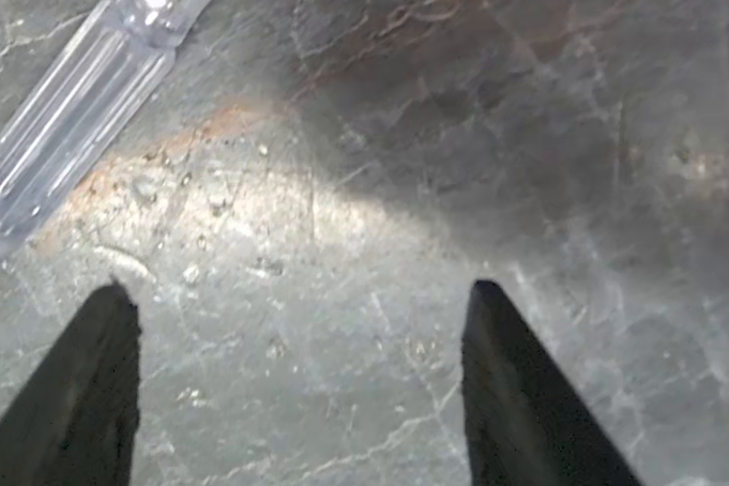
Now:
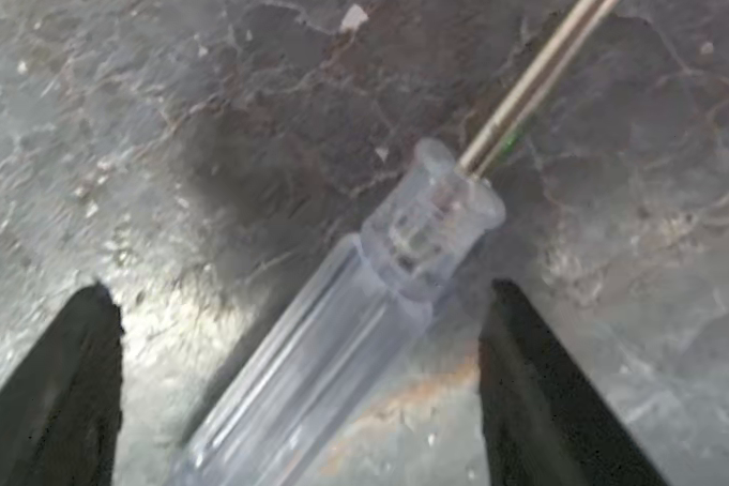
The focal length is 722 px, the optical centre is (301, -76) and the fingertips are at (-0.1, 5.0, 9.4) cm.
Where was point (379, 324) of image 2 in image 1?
[130, 65]
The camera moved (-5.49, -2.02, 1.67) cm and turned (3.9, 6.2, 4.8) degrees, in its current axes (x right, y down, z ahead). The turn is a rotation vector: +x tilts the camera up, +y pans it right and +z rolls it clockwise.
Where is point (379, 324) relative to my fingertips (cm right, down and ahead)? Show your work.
In image 1: (130, 65)
Lens distortion: small
With the camera's turn undone = (130, 65) rotated by (-3.9, -6.2, -4.8) degrees = (57, 140)
Disparity in x = 57 − 379 = -322 px
Pixels from centre = 57 − 301 = -244 px
Depth = (focal length × move right − pixels from centre × move ahead) / disparity = (722 × (-5.49) − (-244) × 1.67) / (-322) = (-3963.78 − (-407.48)) / (-322) = -3556.3 / (-322) = 11.0 cm
Right of the camera ≈ 1.2 cm
Down from the camera ≈ 5.7 cm
From the fingertips = (right, down, depth) − fingertips = (1.2, 5.7, 11.0) − (-0.1, 5.0, 9.4) = (1.3, 0.7, 1.6) cm
If I closed now, would that point be between the fingertips? maybe
